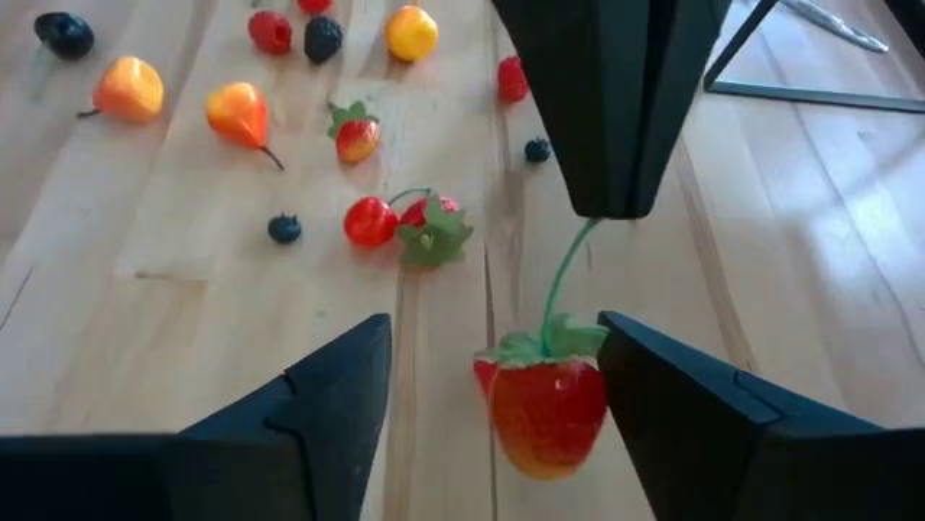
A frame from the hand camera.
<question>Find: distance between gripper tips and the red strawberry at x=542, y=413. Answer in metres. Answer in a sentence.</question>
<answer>Measured at the fingertips, my distance to the red strawberry at x=542, y=413 is 0.025 m.</answer>
